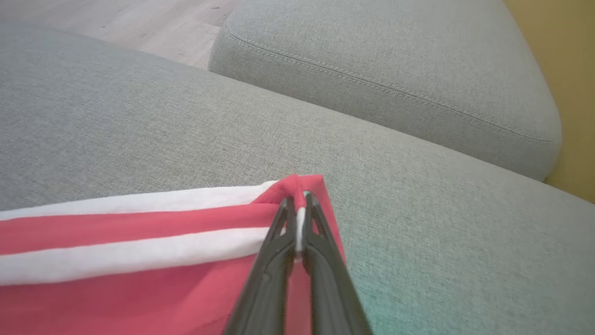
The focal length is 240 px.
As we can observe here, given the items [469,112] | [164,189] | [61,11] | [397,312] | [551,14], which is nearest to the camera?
[397,312]

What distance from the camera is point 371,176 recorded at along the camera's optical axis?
0.576ft

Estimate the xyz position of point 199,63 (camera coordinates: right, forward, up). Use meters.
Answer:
(-0.337, 0.856, 0.357)

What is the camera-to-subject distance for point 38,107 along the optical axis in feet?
0.56

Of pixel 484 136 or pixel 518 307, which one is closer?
pixel 518 307

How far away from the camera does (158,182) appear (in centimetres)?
14.3

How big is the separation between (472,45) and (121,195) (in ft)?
1.59

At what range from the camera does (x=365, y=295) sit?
0.394 ft

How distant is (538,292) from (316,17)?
39.1 centimetres

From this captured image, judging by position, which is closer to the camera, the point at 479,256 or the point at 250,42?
the point at 479,256

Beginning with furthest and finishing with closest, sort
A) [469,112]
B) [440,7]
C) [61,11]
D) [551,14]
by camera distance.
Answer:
[61,11] → [551,14] → [440,7] → [469,112]

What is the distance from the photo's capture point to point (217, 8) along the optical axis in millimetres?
1115

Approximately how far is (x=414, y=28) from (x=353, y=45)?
109mm

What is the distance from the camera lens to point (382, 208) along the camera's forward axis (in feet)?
0.52

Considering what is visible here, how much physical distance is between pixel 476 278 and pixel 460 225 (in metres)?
0.04

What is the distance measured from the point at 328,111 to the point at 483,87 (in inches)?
9.85

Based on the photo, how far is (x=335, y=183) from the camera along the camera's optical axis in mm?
165

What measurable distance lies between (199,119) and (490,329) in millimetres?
224

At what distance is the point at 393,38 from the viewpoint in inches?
13.97

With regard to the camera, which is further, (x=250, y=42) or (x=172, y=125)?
(x=250, y=42)

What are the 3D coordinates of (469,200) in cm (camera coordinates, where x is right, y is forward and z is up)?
(12.7, 17.7, -2.5)

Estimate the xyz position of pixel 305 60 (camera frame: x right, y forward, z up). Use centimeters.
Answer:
(1.1, 34.2, 14.6)

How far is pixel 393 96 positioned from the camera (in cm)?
33.2
